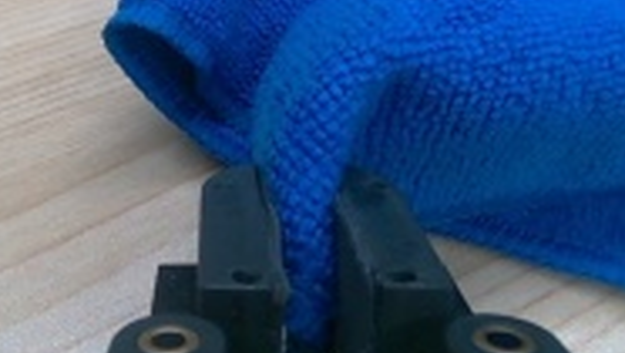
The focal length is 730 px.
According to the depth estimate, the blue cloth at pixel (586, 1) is 11 cm from the camera.
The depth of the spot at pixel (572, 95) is 10 cm.
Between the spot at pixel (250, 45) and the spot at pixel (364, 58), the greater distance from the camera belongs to the spot at pixel (250, 45).
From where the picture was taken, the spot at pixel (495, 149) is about 10 cm away.
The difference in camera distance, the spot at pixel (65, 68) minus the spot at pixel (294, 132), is 6 cm.
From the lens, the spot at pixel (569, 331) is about 14 cm away.
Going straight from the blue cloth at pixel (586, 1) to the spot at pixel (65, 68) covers 11 cm.
